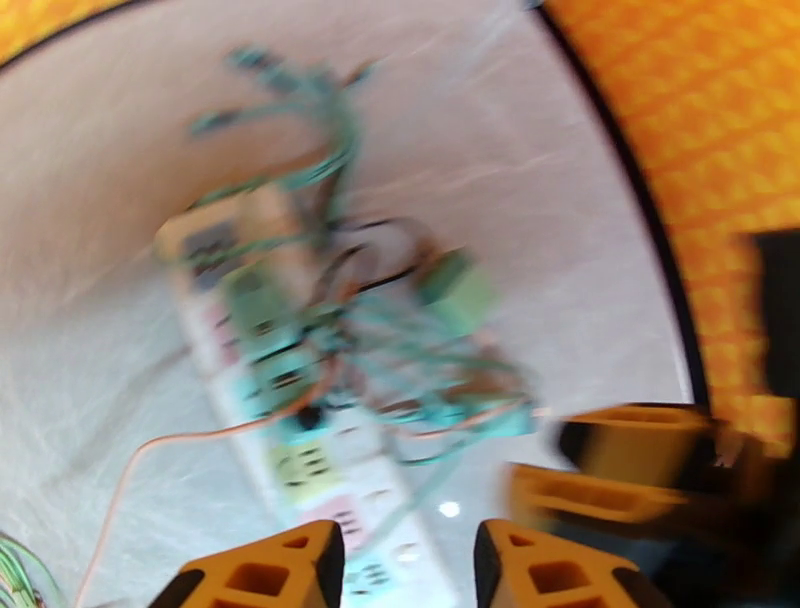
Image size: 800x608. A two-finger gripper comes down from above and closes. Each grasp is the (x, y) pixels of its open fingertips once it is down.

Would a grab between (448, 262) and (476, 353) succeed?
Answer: No

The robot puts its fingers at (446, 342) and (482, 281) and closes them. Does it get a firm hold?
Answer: Yes

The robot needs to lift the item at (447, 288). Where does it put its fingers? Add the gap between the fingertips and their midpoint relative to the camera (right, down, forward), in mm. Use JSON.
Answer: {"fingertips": [[433, 241], [471, 345]], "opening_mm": 76, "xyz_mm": [35, -20, 290]}

